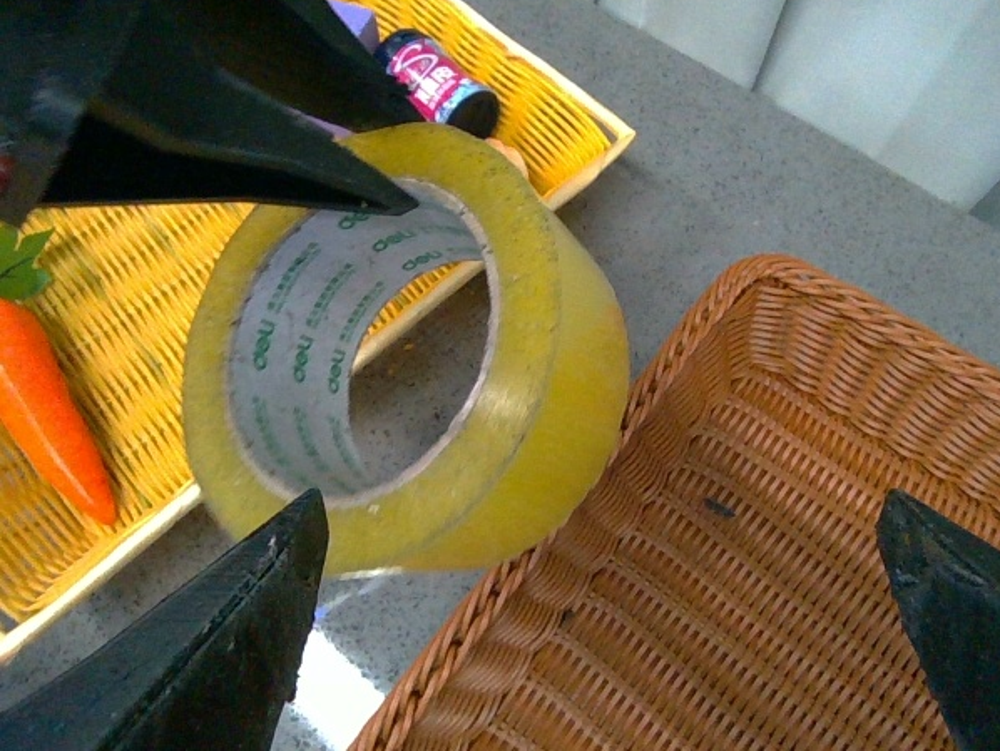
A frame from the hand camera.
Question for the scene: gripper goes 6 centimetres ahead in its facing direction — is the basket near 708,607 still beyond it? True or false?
True.
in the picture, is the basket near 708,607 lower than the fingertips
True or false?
True.
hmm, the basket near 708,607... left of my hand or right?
right
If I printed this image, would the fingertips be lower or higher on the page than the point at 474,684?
Higher.
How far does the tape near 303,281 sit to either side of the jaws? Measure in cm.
7.4 left
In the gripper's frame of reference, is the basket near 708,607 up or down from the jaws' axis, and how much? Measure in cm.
18.9 down
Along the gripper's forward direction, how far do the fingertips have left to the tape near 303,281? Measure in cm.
9.7
